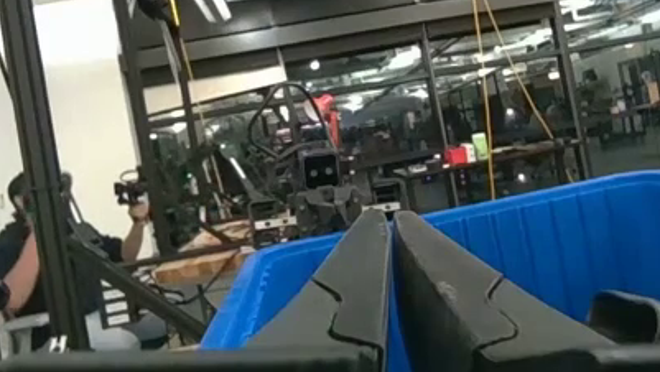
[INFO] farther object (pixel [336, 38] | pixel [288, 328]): pixel [336, 38]
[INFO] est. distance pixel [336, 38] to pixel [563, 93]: 2.2 meters
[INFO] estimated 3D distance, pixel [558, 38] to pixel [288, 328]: 5.4 meters
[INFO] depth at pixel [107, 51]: 4.2 meters
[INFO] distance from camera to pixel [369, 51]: 4.9 meters
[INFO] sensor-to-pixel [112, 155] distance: 4.2 meters
